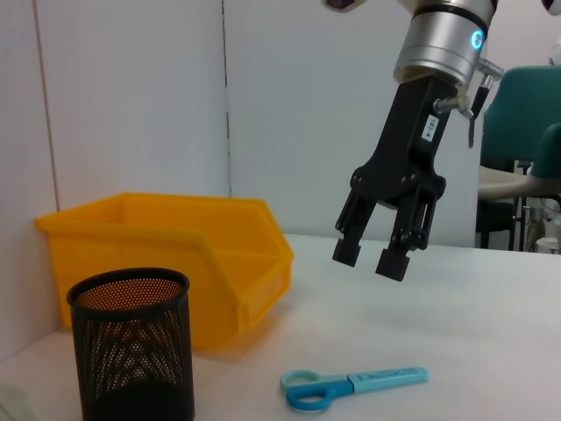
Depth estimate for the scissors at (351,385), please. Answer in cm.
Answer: roughly 42.3 centimeters
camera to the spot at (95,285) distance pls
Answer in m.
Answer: roughly 0.392 meters
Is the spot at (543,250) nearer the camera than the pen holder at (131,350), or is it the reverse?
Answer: the pen holder at (131,350)
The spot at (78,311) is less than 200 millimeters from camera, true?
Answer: nope
